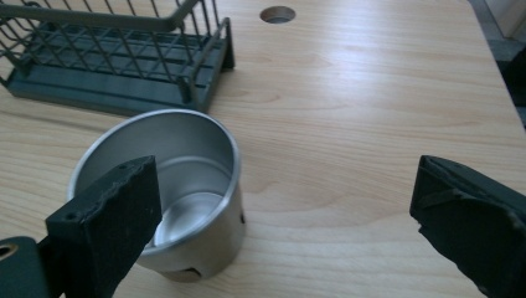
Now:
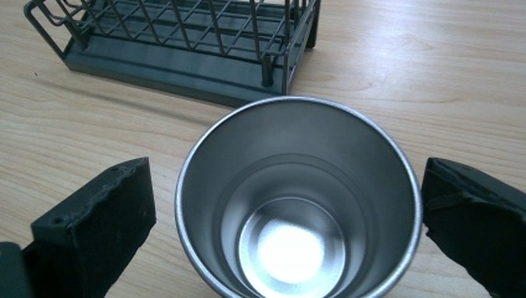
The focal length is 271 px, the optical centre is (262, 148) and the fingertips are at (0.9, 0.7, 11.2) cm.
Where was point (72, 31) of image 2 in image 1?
[13, 62]
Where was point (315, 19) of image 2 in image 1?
[229, 45]
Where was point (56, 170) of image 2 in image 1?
out of view
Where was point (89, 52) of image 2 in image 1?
[31, 80]
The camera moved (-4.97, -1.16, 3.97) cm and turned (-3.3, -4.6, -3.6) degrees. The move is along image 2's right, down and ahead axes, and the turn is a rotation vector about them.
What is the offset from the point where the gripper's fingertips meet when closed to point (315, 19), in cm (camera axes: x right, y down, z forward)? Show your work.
Match in image 1: (229, 45)
Lens distortion: small
With the camera's turn undone = (229, 45) rotated by (3.3, 4.6, 3.6) degrees = (258, 26)
Parallax in x = 258 - 315 = -57 px
Pixels from centre = 258 - 262 = -4 px
Depth = (focal length × move right - pixels from centre × move ahead) / parallax = (271 × (-4.97) - (-4) × 3.97) / (-57) = (-1346.87 - (-15.88)) / (-57) = -1330.99 / (-57) = 23.4 cm
Right of the camera = (x - centre x) × depth / focal length = (315 - 262) × 23.4 / 271 = 4.6 cm
Down from the camera = (y - centre y) × depth / focal length = (19 - 148) × 23.4 / 271 = -11.1 cm
Offset = (right, down, depth) - fingertips = (4.6, -11.1, 23.4) - (0.9, 0.7, 11.2) = (3.7, -11.8, 12.2) cm
If I closed now, would that point be between the fingertips? no
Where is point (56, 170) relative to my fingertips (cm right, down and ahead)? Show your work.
Match in image 1: out of view, so can't triangulate
Depth ≈ 20.4 cm
Right of the camera ≈ -15.7 cm
Down from the camera ≈ 1.7 cm
Offset = (right, down, depth) - fingertips = (-15.7, 1.7, 20.4) - (0.9, 0.7, 11.2) = (-16.6, 1.0, 9.2) cm
If I closed now, would that point be between the fingertips? no
